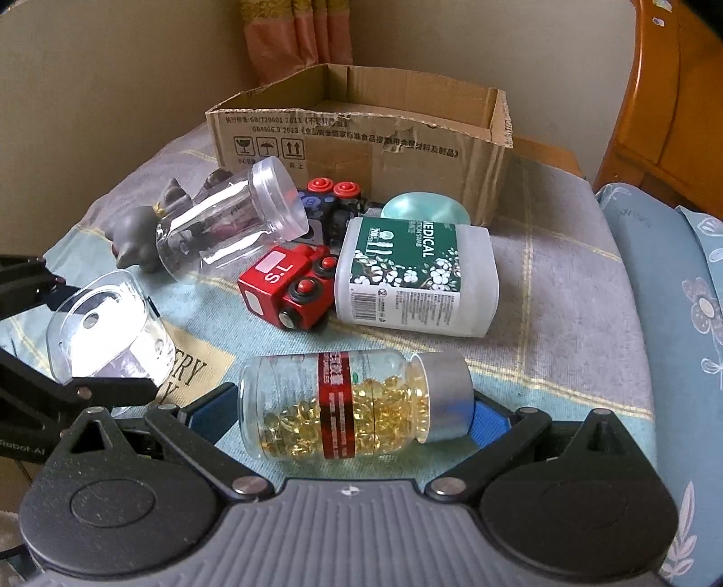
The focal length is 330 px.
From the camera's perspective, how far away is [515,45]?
58.1 centimetres

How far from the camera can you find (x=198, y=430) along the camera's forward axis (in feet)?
0.308

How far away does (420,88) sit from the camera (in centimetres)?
36.9

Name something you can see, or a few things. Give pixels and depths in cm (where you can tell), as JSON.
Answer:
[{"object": "white MEDICAL bottle", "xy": [416, 276], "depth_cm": 16.0}, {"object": "teal lid", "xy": [425, 210], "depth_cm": 19.3}, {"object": "open cardboard box", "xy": [362, 136], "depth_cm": 21.8}, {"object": "red toy train", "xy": [289, 289], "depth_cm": 17.5}, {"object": "clear jar", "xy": [226, 221]}, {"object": "blue toy train", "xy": [330, 208], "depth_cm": 22.1}]

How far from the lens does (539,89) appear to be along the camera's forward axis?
640 mm

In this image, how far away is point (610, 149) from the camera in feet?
1.737

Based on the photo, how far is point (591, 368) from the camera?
0.168 meters

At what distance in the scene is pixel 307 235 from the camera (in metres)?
0.232

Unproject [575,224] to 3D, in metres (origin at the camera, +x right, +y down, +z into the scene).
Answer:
(0.215, -0.082, 0.261)

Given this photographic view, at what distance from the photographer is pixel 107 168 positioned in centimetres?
46.2

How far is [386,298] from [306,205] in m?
0.101

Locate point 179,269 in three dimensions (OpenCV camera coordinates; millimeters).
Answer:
(-108, -26, 193)

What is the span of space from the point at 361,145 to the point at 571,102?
81.9cm

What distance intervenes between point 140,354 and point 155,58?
63.5 centimetres

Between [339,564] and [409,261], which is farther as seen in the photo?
[409,261]

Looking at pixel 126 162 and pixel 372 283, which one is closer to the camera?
pixel 372 283

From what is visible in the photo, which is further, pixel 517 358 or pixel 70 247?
pixel 70 247

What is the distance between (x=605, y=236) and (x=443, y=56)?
2.496 ft
